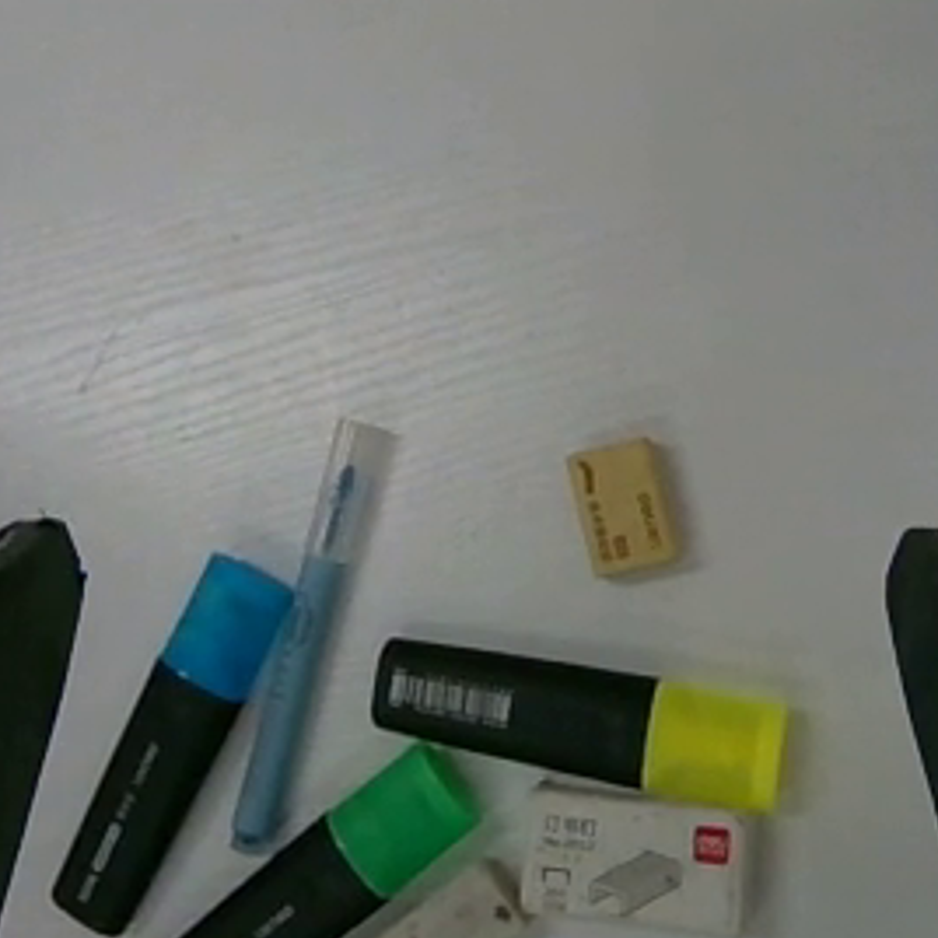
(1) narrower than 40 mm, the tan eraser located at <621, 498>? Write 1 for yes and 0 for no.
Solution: 1
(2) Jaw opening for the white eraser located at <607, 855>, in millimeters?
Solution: 29 mm
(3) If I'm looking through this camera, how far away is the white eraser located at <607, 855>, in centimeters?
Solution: 33.3 cm
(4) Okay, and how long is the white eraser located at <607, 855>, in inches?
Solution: 2.0 in
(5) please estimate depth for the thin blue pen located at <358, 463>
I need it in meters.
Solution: 0.378 m
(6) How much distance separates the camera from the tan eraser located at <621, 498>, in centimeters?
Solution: 35.0 cm
